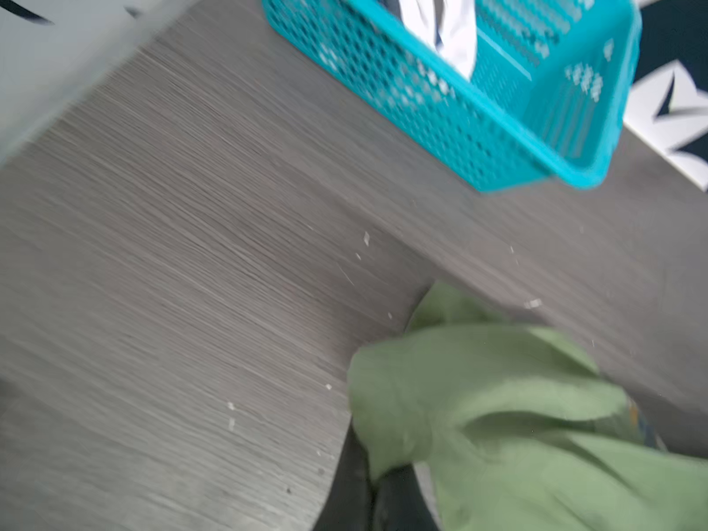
Between the spot at pixel <310, 414> and the spot at pixel <462, 246>, how much farther out is the latter? [m] Number only. 0.070
Between the spot at pixel <231, 311> and the spot at pixel <214, 68>, how much farther out is the latter? [m] Number only. 0.042
Between the spot at pixel <105, 387> and the spot at pixel <408, 316>, how much farther out is the latter? [m] Number only. 0.066
Along the viewing direction, how far away is the spot at pixel <128, 209>? [m] Number only. 0.224
